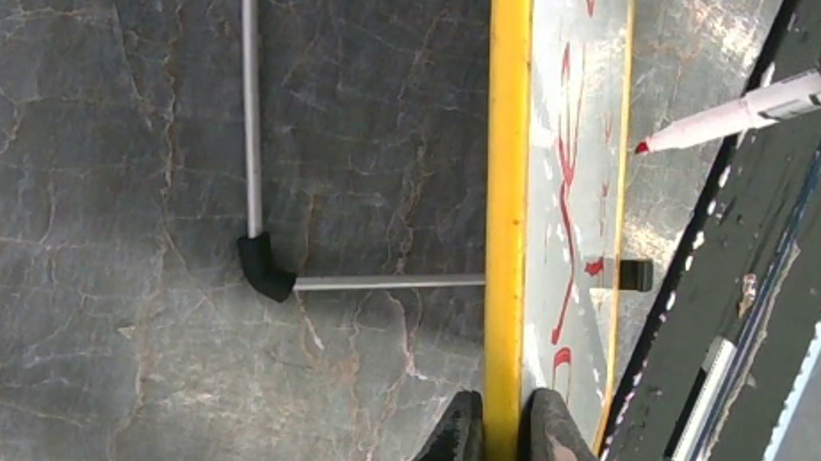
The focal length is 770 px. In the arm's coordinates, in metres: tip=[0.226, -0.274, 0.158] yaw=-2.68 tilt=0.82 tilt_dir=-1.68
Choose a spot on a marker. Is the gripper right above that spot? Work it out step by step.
Marker: at (795, 95)
Where the gripper would land: (296, 284)
Gap right in the picture ~ 0.095 m
Gap up in the picture ~ 0.061 m
Picture right, in the arm's axes = (cos(yaw), sin(yaw)) = (cos(-2.68), sin(-2.68)) = (-0.895, -0.445)
Picture up, in the arm's axes = (-sin(yaw), cos(yaw)) = (0.445, -0.895)
Move = gap right * picture right + gap up * picture up = 0.095 * (-0.895, -0.445) + 0.061 * (0.445, -0.895) = (-0.058, -0.097) m
Target = tip + move = (0.226, -0.274) + (-0.058, -0.097) = (0.168, -0.371) m
Distance to move = sqrt((-0.058)**2 + (-0.097)**2) = 0.113 m
Lined up (within 0.02 m)? 0.113 >= 0.02, so no
